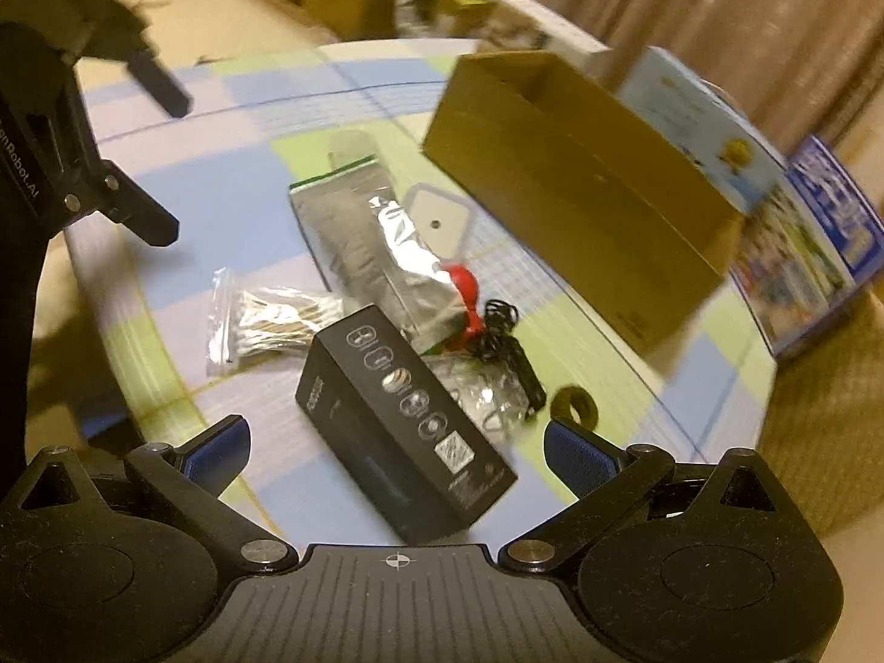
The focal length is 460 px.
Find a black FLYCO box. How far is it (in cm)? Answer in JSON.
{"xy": [413, 452], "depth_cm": 20.5}
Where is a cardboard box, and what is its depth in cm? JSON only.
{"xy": [565, 165], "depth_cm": 38.6}
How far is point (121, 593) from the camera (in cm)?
4.2
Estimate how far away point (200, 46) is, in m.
1.04
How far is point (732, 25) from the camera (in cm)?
95.8
